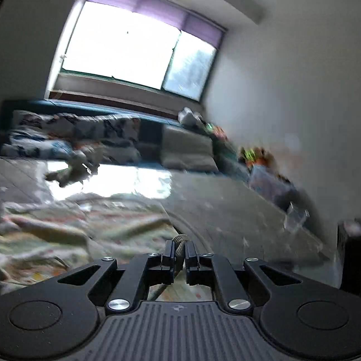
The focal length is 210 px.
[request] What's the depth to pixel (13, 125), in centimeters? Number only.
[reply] 120.7
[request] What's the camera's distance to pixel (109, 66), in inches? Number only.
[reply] 87.0
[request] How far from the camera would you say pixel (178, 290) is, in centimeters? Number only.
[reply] 25.6
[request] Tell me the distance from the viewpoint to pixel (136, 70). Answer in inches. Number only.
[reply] 94.6
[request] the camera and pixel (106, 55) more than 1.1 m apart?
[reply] Yes
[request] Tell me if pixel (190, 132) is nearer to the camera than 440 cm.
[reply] Yes
